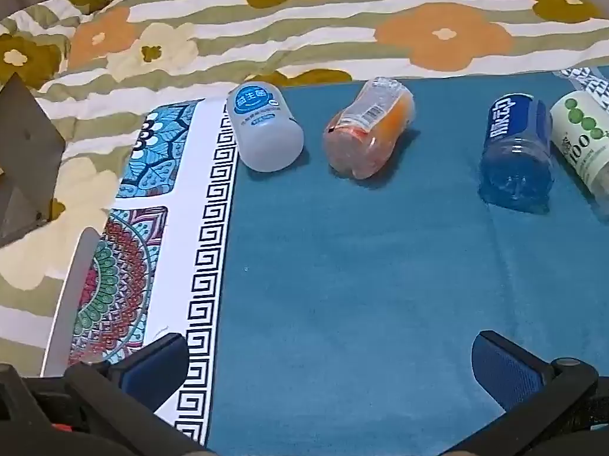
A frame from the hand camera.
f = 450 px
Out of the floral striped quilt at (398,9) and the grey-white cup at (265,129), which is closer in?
the grey-white cup
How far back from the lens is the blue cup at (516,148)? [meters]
approx. 0.323 m
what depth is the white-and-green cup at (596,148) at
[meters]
approx. 0.329 m
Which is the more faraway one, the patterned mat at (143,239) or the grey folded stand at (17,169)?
the grey folded stand
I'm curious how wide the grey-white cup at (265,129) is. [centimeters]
approx. 5.5 cm
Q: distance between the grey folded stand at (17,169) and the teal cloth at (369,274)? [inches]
approx. 25.2 in
